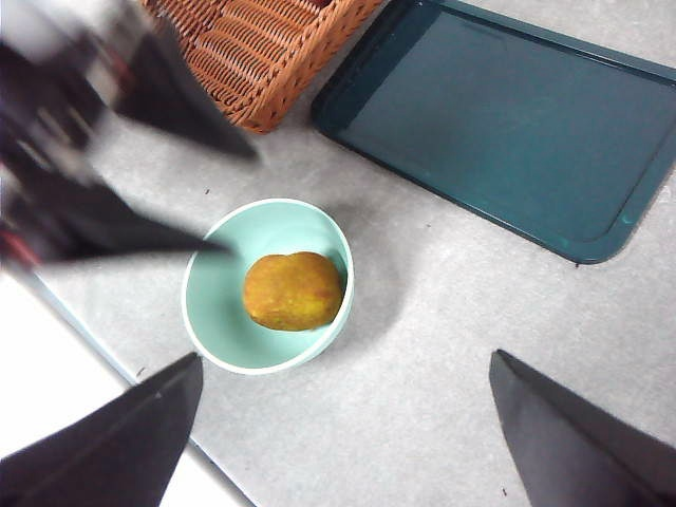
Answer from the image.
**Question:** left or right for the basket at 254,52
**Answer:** Hmm, left.

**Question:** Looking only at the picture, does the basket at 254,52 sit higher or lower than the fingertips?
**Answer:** In the picture, the basket at 254,52 appears higher than the fingertips.

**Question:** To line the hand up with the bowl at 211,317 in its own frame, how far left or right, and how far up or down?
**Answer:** Move the gripper 9.1 cm left and 8.4 cm down.

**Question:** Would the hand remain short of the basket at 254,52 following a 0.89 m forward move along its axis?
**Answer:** No

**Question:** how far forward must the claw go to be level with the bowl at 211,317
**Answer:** The bowl at 211,317: 17.8 cm.

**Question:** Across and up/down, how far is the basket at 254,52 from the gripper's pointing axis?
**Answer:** Move 8.7 cm left and 8.5 cm up.

